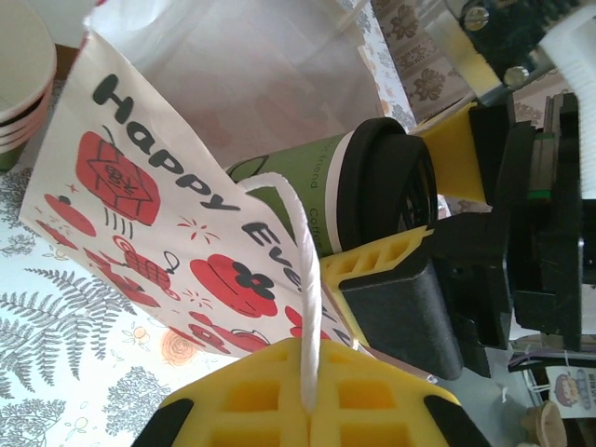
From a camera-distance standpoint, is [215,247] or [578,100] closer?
[578,100]

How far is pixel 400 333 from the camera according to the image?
0.130 meters

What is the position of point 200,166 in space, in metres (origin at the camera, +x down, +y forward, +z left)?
(-0.020, 0.124, 0.034)

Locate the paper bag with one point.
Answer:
[139, 206]

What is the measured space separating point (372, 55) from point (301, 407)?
0.736m

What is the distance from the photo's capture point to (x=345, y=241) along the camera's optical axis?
15.1 centimetres

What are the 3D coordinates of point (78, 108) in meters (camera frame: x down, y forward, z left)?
(-0.044, 0.136, 0.084)

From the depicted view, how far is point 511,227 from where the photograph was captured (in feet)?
0.350

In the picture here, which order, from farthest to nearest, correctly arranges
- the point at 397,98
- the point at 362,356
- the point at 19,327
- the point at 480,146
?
the point at 397,98, the point at 19,327, the point at 480,146, the point at 362,356

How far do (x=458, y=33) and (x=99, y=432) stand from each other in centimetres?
37.7

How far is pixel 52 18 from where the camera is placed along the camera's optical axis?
305 mm

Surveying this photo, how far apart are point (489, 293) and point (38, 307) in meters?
0.337

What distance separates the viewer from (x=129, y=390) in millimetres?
327

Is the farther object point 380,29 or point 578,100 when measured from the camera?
point 380,29

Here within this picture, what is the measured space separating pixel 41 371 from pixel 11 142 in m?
0.190

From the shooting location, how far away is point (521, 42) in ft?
0.306

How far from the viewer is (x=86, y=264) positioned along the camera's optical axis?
1.020ft

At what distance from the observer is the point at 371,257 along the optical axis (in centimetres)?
13.3
